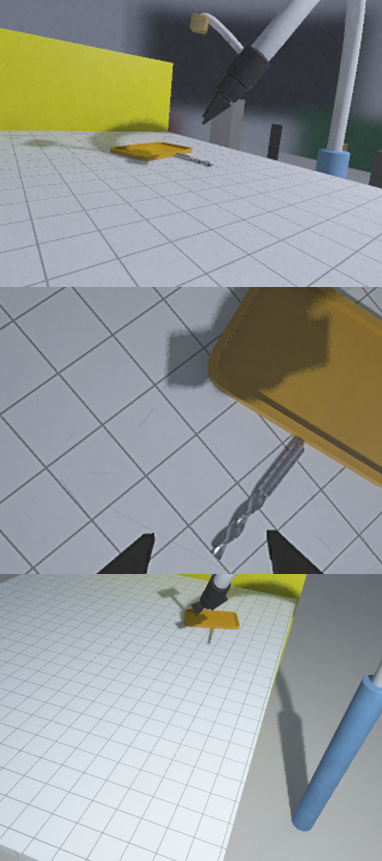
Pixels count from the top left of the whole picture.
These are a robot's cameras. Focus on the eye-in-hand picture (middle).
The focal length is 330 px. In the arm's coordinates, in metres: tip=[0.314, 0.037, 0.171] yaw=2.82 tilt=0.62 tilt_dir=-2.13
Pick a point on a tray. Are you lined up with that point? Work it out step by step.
Tray: pixel (332, 375)
Where the gripper would land if lowered vertically: (197, 516)
Gap right in the image ≈ 0.116 m
Gap up in the image ≈ 0.114 m
Image right, in the arm's axes = (cos(yaw), sin(yaw)) = (cos(2.82), sin(2.82)) = (-0.949, 0.316)
Image up, in the arm's axes = (-sin(yaw), cos(yaw)) = (-0.316, -0.949)
Move = gap right · image right + gap up · image up = 0.116 · (-0.949, 0.316) + 0.114 · (-0.316, -0.949) = (-0.146, -0.072) m
Target = tip + move = (0.314, 0.037) + (-0.146, -0.072) = (0.168, -0.035) m
Distance to move = √((-0.146)² + (-0.072)²) = 0.163 m
Lined up (within 0.02 m)? 0.163 ≥ 0.02, so no
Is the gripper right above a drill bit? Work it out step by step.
Drill bit: pixel (259, 497)
Where the gripper would land if lowered vertically: (197, 516)
Gap right in the image ≈ 0.048 m
Gap up in the image ≈ 0.013 m
Image right, in the arm's axes = (cos(yaw), sin(yaw)) = (cos(2.82), sin(2.82)) = (-0.949, 0.316)
Image up, in the arm's axes = (-sin(yaw), cos(yaw)) = (-0.316, -0.949)
Move = gap right · image right + gap up · image up = 0.048 · (-0.949, 0.316) + 0.013 · (-0.316, -0.949) = (-0.050, 0.003) m
Target = tip + move = (0.314, 0.037) + (-0.050, 0.003) = (0.264, 0.040) m
Distance to move = √((-0.050)² + 0.003²) = 0.050 m
Lined up (within 0.02 m)? 0.050 ≥ 0.02, so no
